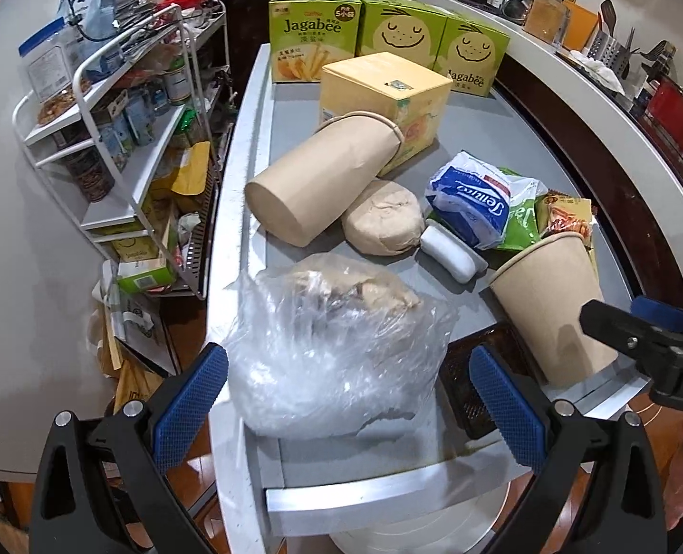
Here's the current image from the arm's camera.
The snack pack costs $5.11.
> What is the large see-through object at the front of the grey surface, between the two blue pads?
A clear plastic bag
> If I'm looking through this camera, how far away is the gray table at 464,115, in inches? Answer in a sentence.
It's roughly 11.9 inches from the lens.
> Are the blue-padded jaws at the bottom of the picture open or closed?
Open
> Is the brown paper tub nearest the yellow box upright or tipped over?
Tipped over
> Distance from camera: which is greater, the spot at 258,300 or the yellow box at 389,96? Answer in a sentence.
The yellow box at 389,96 is farther.
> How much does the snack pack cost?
The snack pack costs $5.11.
